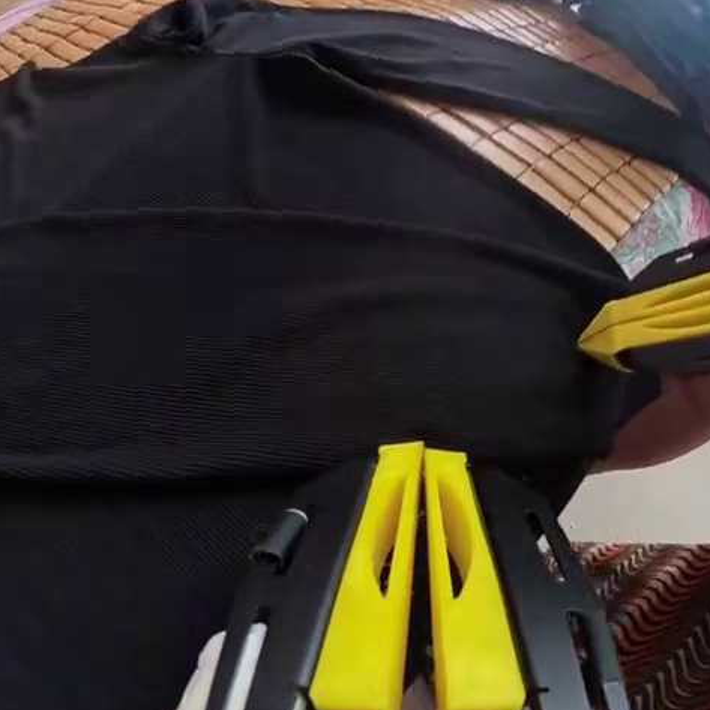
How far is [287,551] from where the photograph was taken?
8.3cm

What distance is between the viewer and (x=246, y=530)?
0.15 meters

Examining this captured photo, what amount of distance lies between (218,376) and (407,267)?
0.10m

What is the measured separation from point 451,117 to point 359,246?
5.90 inches

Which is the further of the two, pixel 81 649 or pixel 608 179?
pixel 608 179

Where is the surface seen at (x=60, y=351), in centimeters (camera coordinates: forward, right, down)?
(17.6, -13.8, -0.8)

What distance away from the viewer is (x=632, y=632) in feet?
0.86

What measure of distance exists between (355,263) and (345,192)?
4.5 cm

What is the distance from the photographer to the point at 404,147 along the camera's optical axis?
0.24 m

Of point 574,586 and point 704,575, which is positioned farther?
point 704,575

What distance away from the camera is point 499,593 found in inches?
2.65

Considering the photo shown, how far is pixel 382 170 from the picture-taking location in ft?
0.74

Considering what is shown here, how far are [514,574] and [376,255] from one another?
0.532 ft

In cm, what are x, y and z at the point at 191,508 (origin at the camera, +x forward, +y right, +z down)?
(15.7, -6.8, 5.8)

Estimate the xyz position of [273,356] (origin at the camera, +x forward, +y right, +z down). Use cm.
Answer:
(18.1, -3.5, 0.0)

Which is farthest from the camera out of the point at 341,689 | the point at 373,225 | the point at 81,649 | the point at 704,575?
the point at 704,575

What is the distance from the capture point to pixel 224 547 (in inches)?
5.98

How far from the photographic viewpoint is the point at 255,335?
18.4 centimetres

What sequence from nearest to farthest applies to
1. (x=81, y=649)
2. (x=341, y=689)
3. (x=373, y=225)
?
1. (x=341, y=689)
2. (x=81, y=649)
3. (x=373, y=225)

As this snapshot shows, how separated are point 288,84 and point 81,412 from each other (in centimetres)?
22.0

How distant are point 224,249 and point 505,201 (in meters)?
0.15

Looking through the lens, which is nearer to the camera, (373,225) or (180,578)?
(180,578)

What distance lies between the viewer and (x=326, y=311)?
190 millimetres
